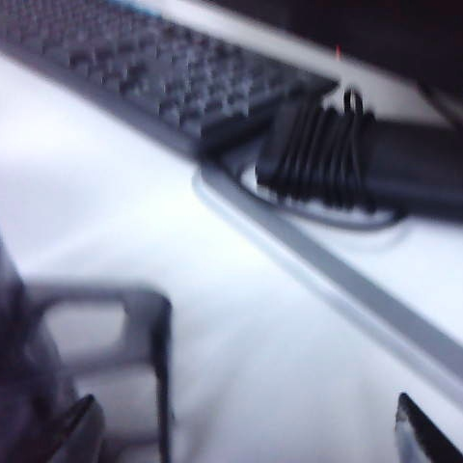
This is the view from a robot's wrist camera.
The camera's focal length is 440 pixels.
**Question:** Seen from my wrist camera, is the keyboard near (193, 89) above or below my line, and how far? Use a full sentence.
**Answer:** In the wrist view, the vertical jog that puts the tool tip in line with the keyboard is 0.008 m up.

**Question:** Which side would I find the keyboard on relative to my fingers, left or right? Use a full sentence.
**Answer:** With the gripper as reference, the keyboard sits to the left.

**Question:** Tell me whether the jaws would still fall short of the keyboard once pushed 0.1 m along their axis.
**Answer:** yes

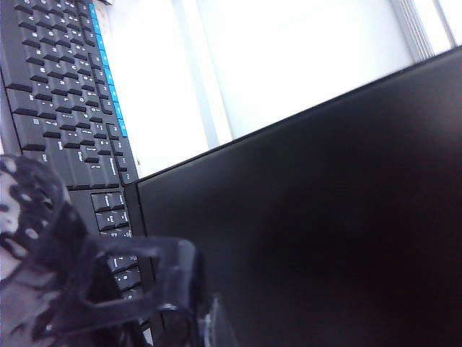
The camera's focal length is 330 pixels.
**Question:** Which side would I find the keyboard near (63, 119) on relative to my fingers, left or right? Use a full sentence.
**Answer:** With the gripper as reference, the keyboard sits to the left.

**Question:** Tell me whether the jaws would still fall short of the keyboard once pushed 0.1 m along their axis.
**Answer:** yes

